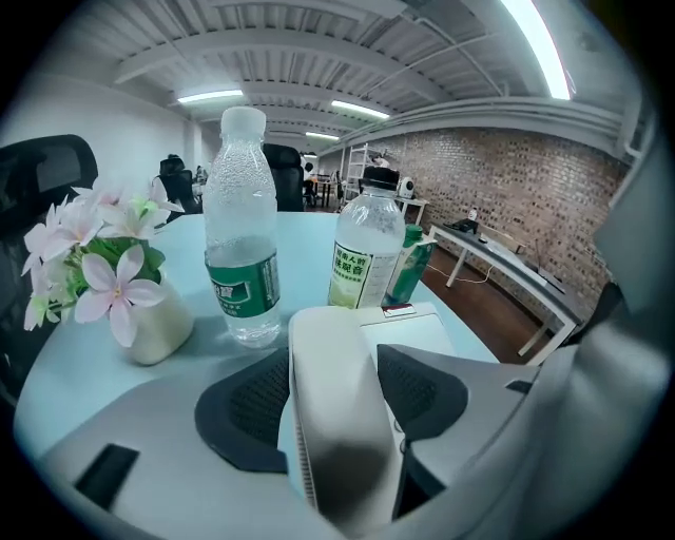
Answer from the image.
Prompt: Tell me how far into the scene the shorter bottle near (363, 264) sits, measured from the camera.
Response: 13.0 cm.

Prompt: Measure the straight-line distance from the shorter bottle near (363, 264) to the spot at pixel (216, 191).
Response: 12.3 cm.

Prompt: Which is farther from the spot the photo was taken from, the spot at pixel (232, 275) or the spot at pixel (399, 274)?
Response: The spot at pixel (399, 274).

